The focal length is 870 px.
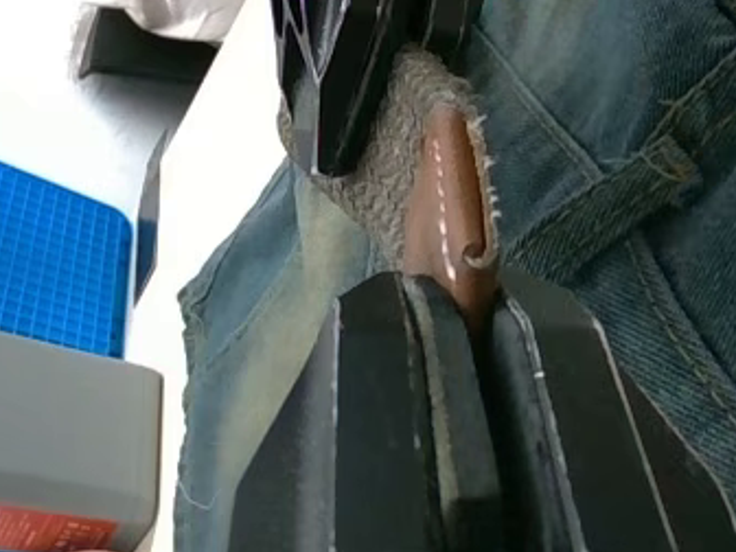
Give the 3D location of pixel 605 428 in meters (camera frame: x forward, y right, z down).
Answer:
(0.064, 0.018, 0.011)

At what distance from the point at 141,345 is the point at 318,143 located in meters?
0.524

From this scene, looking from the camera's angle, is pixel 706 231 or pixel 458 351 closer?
pixel 458 351

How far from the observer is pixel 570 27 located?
0.794 ft

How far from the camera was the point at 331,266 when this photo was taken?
0.355m

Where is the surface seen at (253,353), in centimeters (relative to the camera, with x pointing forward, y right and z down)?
(42.1, -5.6, 3.8)

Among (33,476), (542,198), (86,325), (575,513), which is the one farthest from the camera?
(86,325)

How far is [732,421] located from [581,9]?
129mm

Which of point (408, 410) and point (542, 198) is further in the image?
point (542, 198)

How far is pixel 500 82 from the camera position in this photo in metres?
0.260

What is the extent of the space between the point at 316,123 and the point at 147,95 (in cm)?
85.1

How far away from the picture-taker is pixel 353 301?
0.252 ft

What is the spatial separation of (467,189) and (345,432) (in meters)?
0.033

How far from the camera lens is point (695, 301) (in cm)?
17.3

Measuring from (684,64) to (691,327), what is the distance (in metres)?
0.066

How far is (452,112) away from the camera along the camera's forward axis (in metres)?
0.095

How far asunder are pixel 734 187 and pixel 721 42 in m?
0.039

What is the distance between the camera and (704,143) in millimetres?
181

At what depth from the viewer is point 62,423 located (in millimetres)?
500

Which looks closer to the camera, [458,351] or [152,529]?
[458,351]

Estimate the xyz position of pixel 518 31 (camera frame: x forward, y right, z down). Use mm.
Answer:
(264, 46, -75)

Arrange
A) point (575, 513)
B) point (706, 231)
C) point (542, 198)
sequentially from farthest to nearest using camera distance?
point (542, 198), point (706, 231), point (575, 513)

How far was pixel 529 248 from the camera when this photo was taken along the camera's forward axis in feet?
0.670
